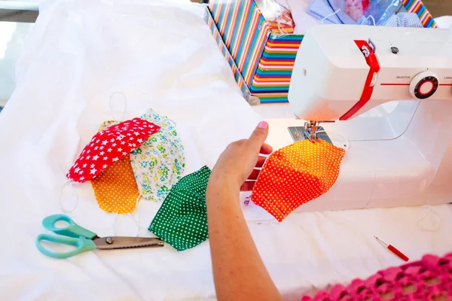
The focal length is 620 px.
- camera range to the scissors: 0.997 metres.
- the red fabric mask with white stars at [110, 147] observed depth: 1.088 metres.
- depth to pixel [193, 120]: 1.286 metres.
- lens-to-orange polka dot fabric mask at [116, 184] distance: 1.095 metres.
- depth to the red polka dot fabric mask at [296, 176]: 1.063 metres.
- true distance the red fabric mask with white stars at [110, 147] to the scissors at [86, 238]: 0.175 metres.
- distance from the orange polka dot fabric mask at [116, 184] to the red polka dot fabric mask at [296, 176]: 0.318 metres.
